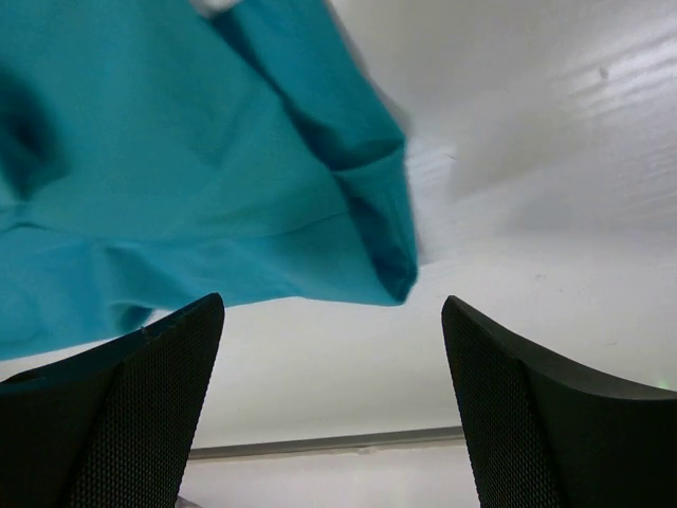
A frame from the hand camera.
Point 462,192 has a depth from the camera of 16.7 centimetres.
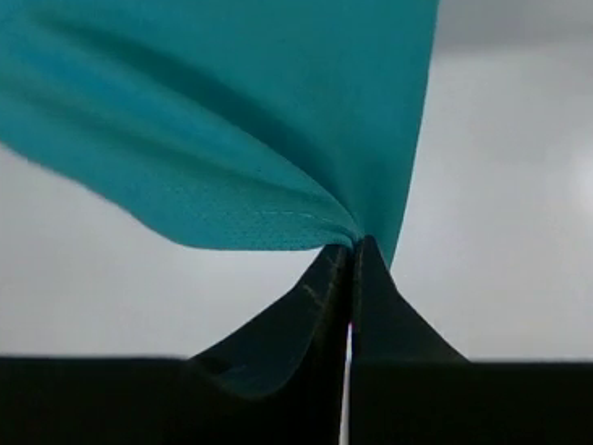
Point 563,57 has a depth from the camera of 29.5 centimetres.
